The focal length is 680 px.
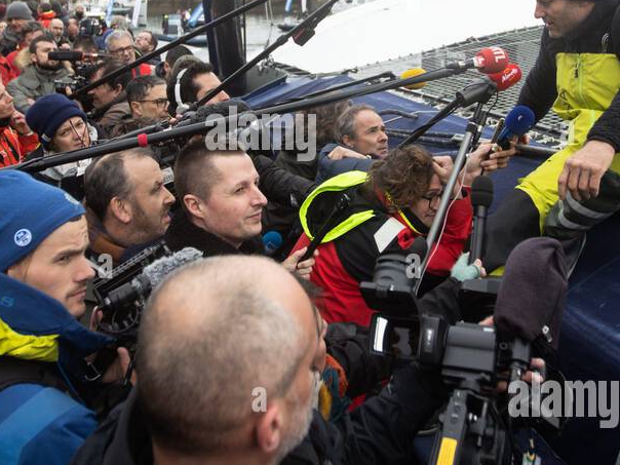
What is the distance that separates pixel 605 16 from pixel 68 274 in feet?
7.66

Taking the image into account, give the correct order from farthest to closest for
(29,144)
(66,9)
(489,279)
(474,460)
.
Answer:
(66,9) → (29,144) → (489,279) → (474,460)

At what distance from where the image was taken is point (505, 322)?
6.11ft

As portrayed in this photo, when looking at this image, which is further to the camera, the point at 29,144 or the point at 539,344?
the point at 29,144

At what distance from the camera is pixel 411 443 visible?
2.11 metres

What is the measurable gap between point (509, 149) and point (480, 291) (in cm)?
165

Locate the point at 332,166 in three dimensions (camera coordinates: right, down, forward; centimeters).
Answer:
(14, -44, 454)

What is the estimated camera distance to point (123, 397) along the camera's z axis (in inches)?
87.1

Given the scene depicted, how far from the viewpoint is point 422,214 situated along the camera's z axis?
333 centimetres

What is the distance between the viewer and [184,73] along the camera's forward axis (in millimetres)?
5982

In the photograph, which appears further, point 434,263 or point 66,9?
point 66,9

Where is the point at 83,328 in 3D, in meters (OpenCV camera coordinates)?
(-0.67, 0.28, 1.99)

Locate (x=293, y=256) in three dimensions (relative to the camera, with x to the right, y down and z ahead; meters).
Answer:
(-0.10, 0.12, 3.72)

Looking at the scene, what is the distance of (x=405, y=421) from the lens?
207 cm

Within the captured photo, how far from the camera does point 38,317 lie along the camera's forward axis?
6.03ft

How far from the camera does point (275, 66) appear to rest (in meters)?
9.98

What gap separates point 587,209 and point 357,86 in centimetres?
107

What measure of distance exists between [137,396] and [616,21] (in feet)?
7.76

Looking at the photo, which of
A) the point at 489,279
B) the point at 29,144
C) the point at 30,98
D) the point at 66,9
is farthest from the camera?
the point at 66,9

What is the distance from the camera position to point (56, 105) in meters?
4.40

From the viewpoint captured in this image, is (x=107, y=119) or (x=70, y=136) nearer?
(x=70, y=136)

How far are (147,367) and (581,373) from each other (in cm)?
208

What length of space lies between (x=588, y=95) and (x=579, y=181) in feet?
2.46
